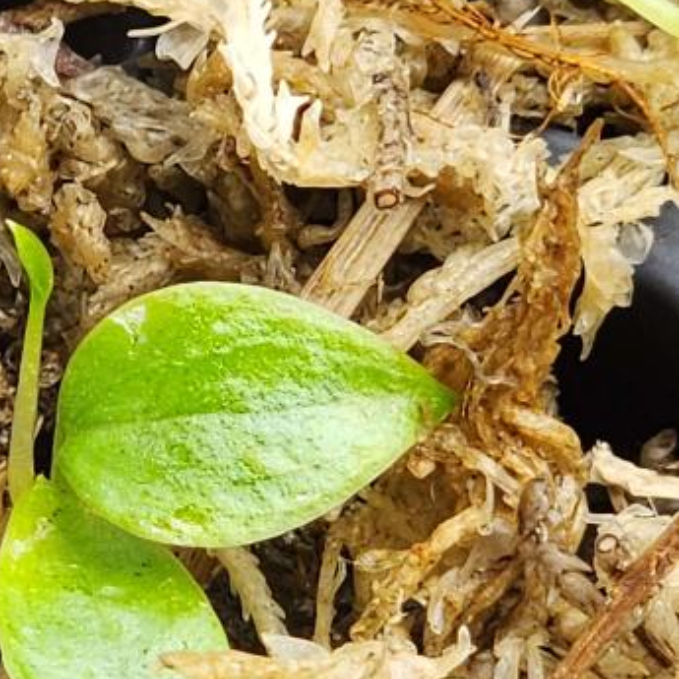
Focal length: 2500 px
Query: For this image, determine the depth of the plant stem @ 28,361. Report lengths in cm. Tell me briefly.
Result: 15.1 cm.
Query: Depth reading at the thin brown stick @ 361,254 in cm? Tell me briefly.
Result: It's roughly 15.4 cm from the lens.
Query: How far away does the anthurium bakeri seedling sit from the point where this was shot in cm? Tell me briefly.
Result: Looks like 14.4 cm.
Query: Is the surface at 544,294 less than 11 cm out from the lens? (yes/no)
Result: No
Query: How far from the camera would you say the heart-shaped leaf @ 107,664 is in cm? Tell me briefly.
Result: 14.5 cm, roughly.
